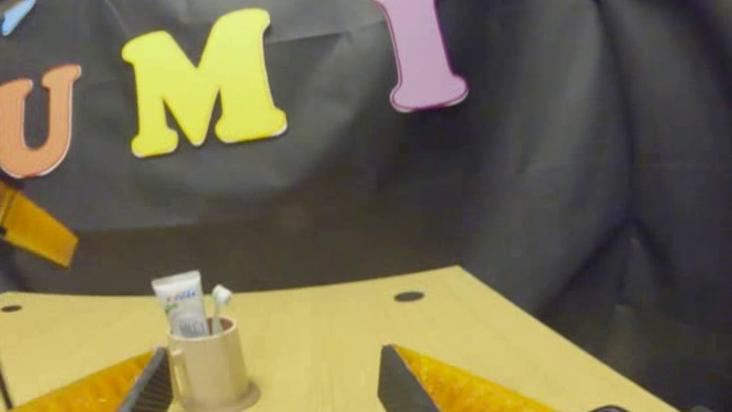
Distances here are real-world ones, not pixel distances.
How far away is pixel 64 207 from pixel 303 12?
0.76 metres

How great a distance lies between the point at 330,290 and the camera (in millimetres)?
805

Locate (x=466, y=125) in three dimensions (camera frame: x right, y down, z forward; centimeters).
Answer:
(19.7, -16.8, 78.4)

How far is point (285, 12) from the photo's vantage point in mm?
786

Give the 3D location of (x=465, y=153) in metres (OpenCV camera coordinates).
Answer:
(0.193, -0.110, 0.795)

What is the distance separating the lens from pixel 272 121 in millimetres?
795

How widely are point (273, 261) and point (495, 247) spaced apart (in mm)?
444

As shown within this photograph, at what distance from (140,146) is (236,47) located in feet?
1.05

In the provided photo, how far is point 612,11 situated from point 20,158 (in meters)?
1.44

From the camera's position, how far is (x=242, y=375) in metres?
0.41

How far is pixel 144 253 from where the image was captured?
833mm

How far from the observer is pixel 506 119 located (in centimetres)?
78.0

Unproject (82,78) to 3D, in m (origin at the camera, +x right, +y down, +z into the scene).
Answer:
(-0.673, -0.343, 0.815)

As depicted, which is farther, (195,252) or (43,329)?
(195,252)

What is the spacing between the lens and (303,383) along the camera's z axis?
1.468ft

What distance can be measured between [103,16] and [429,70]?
2.635 feet

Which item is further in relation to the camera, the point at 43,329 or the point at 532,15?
the point at 532,15

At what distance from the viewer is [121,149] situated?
2.678 feet

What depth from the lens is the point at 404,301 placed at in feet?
2.29

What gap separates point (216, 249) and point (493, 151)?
594 millimetres
